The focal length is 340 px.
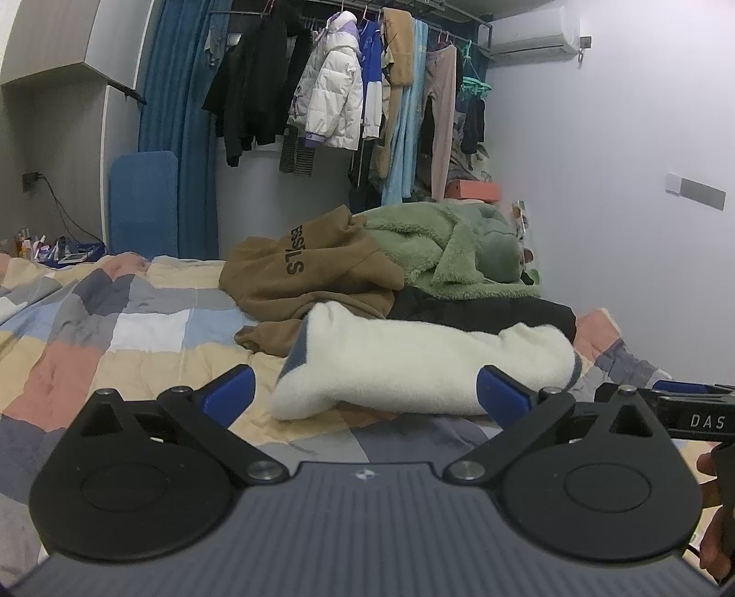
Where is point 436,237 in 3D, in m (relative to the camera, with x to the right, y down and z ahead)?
(0.184, -0.142, 0.917)

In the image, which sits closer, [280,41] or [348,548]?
[348,548]

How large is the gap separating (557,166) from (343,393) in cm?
216.7

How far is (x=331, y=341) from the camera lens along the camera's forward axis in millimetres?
456

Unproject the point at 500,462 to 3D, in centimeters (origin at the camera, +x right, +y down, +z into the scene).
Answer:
(2.8, 3.7, 6.3)

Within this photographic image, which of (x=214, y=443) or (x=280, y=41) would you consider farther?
(x=280, y=41)

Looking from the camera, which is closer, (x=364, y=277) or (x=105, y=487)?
(x=105, y=487)

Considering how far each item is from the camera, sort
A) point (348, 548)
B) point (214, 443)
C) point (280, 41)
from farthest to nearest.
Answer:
point (280, 41) > point (214, 443) > point (348, 548)

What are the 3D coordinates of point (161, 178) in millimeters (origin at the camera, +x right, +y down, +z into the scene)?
(-1011, -539, 1395)

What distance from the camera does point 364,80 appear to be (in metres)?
1.445

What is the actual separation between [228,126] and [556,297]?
2207 millimetres

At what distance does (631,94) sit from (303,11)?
2102 mm

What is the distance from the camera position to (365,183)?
1944 mm

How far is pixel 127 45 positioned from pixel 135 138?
2.449ft

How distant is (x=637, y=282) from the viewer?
146.4cm

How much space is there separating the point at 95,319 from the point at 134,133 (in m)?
1.790

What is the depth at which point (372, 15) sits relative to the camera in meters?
1.501

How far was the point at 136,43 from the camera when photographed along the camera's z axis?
4.085 ft

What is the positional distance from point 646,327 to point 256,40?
2461 millimetres

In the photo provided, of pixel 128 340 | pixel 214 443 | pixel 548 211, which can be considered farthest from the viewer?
pixel 548 211

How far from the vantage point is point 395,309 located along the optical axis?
2.605 feet

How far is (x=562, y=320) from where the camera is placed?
724mm

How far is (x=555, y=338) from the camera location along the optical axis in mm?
529
